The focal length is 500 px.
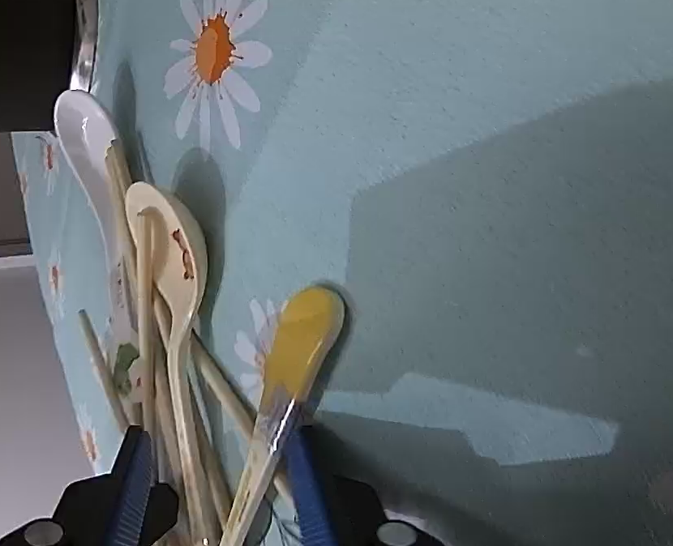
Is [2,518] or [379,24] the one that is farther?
[2,518]

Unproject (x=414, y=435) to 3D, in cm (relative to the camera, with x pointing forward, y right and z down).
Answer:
(10.4, 1.8, 3.4)

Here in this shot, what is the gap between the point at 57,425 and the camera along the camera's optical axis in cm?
128.1

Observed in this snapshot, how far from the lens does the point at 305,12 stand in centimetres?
11.7

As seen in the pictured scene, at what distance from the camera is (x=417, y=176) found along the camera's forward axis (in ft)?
0.33

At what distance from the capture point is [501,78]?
0.271 feet

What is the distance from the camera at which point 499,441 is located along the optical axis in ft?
0.29

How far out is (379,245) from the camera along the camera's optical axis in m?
0.11

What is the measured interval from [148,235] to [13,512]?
4.432 feet

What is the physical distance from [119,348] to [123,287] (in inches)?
1.15

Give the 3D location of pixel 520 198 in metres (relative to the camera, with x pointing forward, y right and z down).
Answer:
(0.083, 0.033, -0.013)

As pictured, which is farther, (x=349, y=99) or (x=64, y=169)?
(x=64, y=169)

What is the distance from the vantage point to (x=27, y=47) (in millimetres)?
223

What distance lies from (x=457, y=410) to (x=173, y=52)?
0.16 meters

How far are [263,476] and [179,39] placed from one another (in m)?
0.16

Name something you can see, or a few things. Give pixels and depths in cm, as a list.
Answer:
- yellow-handled spoon (291, 365): 12.7 cm

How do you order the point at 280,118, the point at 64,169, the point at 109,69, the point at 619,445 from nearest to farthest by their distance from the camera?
the point at 619,445 → the point at 280,118 → the point at 109,69 → the point at 64,169

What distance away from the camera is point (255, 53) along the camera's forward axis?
0.14 m
